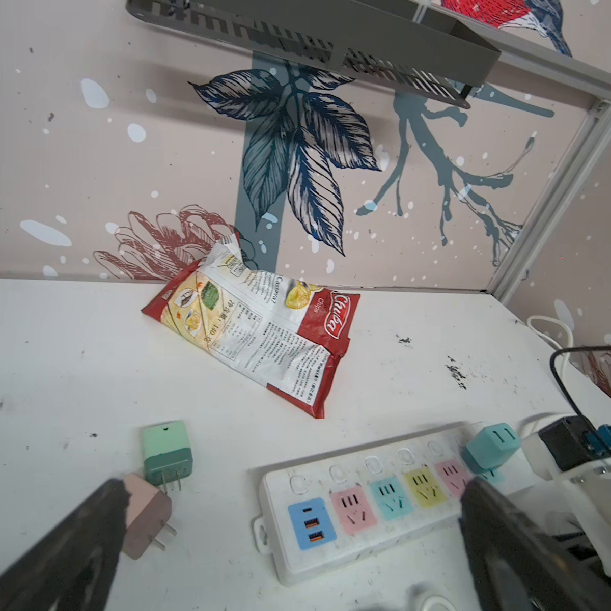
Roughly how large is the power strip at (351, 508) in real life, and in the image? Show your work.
Actual size ≈ 23.3 cm
Edges: (254, 535), (474, 476)
Size in the image = √((474 - 254)² + (535 - 476)²) = 228 px
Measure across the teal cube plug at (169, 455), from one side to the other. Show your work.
Actual size ≈ 4.1 cm
Edges: (145, 457), (191, 454)
Size in the image = √((191 - 145)² + (457 - 454)²) = 46 px
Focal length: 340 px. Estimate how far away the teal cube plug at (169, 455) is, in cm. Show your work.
Depth = focal length × actual size / size in the image = 340 × 4.1 / 46 = 30.3 cm
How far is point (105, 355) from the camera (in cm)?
42.2
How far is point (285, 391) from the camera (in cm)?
42.2
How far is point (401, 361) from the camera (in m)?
0.539
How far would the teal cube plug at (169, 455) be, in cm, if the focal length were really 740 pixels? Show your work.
Depth = focal length × actual size / size in the image = 740 × 4.1 / 46 = 66.0 cm
